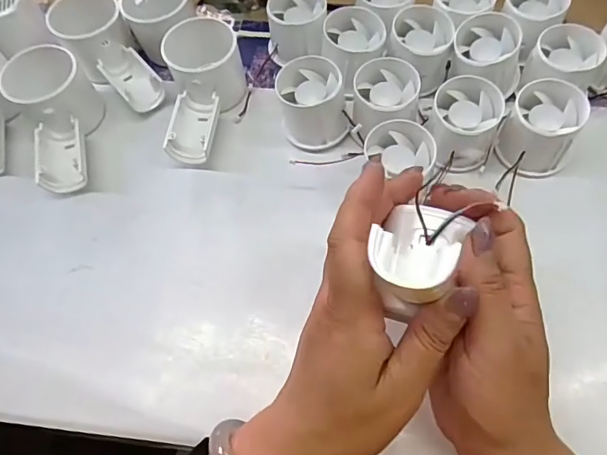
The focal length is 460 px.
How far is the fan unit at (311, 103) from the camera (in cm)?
37.1
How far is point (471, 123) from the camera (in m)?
0.33
